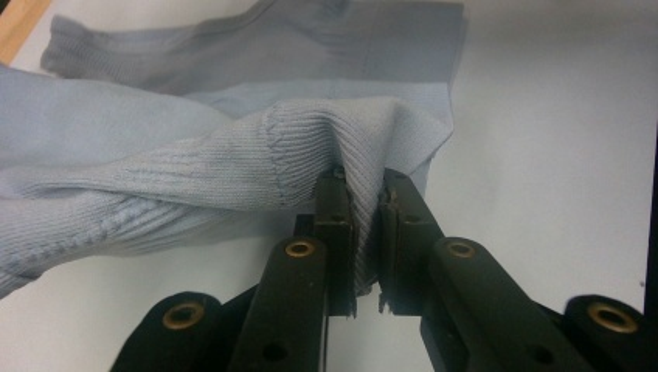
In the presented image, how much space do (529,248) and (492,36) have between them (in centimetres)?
14.2

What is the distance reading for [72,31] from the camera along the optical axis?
274 mm

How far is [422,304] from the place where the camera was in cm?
7.8

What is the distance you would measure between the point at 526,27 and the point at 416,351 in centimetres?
21.6

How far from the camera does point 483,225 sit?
0.191m

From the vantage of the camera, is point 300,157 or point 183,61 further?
point 183,61

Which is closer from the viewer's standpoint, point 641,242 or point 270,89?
point 641,242

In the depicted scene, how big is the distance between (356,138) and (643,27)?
0.228m

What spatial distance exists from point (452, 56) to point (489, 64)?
0.024 meters

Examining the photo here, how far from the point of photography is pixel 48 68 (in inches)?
10.90

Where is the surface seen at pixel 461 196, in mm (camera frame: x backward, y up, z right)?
(-198, -6, 78)

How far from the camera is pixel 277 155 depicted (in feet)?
0.384

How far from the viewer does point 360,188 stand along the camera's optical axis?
0.100m

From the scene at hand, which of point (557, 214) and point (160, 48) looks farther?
point (160, 48)

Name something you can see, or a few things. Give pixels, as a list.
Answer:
- garment (193, 163)

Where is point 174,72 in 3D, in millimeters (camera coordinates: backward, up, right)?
(-256, 88, -118)

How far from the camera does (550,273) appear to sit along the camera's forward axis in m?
0.178

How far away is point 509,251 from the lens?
0.185 metres
